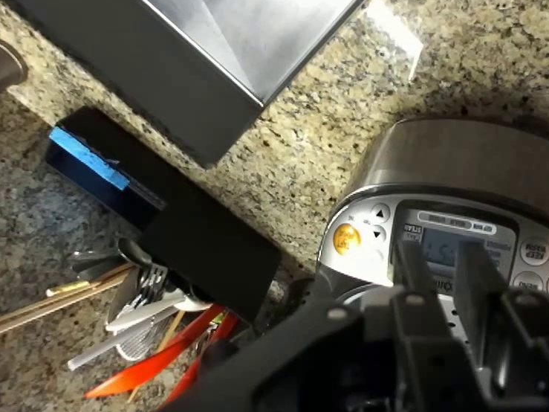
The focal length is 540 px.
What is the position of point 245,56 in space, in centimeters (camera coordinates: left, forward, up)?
(3.6, 73.2, 19.7)

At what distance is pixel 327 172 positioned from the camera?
594 millimetres

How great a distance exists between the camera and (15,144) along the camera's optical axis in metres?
0.698

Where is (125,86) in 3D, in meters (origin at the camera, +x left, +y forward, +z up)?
(0.170, 0.659, 0.138)

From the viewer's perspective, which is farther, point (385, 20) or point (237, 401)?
point (385, 20)

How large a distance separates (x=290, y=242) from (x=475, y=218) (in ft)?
1.161

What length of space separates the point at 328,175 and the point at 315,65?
129mm

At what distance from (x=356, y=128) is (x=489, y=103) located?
0.131m

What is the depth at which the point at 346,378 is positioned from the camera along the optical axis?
120 millimetres

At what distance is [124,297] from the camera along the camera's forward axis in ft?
1.820

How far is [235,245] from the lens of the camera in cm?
67.3

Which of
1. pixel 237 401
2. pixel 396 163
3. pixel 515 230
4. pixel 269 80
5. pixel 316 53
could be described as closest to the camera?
pixel 237 401

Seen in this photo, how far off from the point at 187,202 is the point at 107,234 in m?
0.114

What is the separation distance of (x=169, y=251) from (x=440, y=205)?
341 millimetres

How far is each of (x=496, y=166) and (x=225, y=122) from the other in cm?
40.3

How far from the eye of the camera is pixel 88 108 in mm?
668

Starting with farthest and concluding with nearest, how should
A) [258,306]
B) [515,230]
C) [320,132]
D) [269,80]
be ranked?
[269,80], [258,306], [320,132], [515,230]

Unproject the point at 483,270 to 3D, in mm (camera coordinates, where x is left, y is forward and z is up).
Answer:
(-63, 157, -19)

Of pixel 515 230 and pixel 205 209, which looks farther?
pixel 205 209

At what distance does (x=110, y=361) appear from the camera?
2.076 ft

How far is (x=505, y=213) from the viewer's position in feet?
1.170

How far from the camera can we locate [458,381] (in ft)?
0.291

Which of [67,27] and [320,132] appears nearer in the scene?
[320,132]
